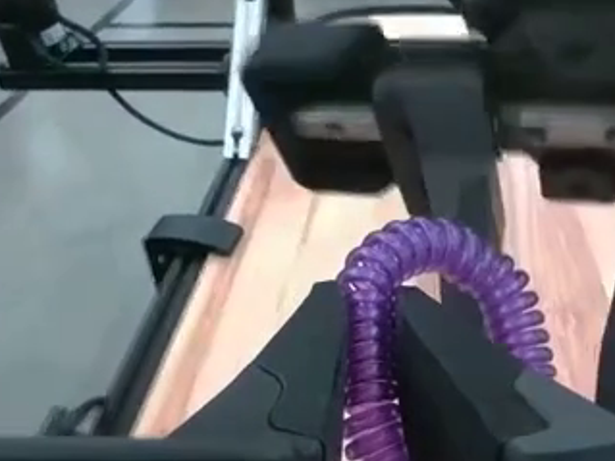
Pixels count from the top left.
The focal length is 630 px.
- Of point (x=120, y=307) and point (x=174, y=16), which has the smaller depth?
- point (x=120, y=307)
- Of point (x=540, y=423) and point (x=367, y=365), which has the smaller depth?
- point (x=540, y=423)
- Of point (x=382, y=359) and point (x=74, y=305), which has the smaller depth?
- point (x=382, y=359)
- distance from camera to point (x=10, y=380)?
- 1.37 m
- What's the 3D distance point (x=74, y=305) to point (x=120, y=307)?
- 0.12 m
